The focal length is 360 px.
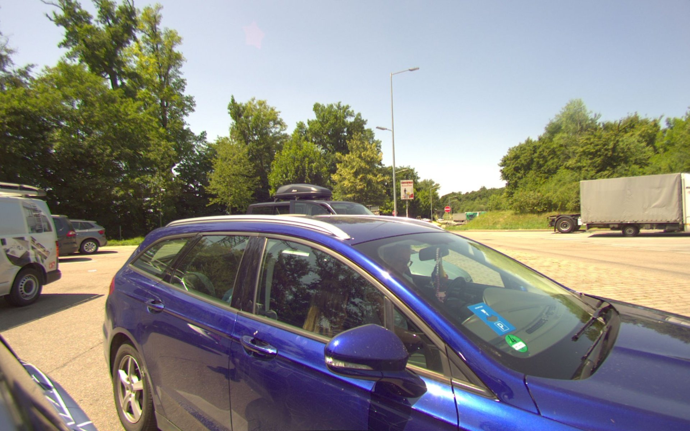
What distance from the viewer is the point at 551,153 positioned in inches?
1891

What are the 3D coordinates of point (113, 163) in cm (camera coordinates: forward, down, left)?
(2790, -383, 1761)

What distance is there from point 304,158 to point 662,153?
34.7 meters

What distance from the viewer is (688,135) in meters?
32.6

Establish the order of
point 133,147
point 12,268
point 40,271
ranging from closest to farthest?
point 12,268 < point 40,271 < point 133,147

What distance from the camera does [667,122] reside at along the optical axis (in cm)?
3700

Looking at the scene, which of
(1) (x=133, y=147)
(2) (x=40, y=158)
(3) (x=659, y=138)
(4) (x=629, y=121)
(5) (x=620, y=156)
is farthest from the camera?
(4) (x=629, y=121)

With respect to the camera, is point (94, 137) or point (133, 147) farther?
point (133, 147)

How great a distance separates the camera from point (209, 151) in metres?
42.0

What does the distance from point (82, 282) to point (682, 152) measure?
42.6 metres

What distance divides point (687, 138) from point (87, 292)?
149 feet

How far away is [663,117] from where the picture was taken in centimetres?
3912

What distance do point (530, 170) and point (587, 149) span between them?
8.29m

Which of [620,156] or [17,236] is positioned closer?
[17,236]

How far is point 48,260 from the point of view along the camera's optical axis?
272 inches

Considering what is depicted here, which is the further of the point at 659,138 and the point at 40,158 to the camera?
the point at 659,138

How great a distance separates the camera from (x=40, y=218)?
22.3ft

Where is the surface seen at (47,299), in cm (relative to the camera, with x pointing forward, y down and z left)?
(679, 158, 553)

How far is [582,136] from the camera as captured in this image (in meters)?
44.0

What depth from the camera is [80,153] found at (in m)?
24.1

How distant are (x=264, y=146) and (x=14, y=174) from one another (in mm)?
32799

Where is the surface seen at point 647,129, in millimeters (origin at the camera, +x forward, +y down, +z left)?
(37813, -8667, -32455)

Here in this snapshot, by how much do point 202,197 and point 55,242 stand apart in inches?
1453
